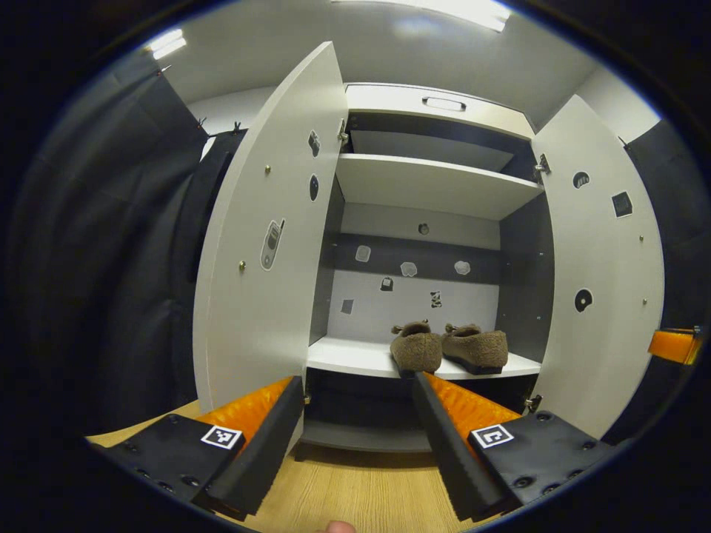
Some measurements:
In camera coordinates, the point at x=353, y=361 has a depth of forty-one centimetres.
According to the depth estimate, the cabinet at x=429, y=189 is fifty-six centimetres from the camera.
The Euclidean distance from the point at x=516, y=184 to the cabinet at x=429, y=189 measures twenty-three centimetres.
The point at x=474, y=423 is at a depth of eight centimetres.
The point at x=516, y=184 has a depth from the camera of forty-three centimetres.
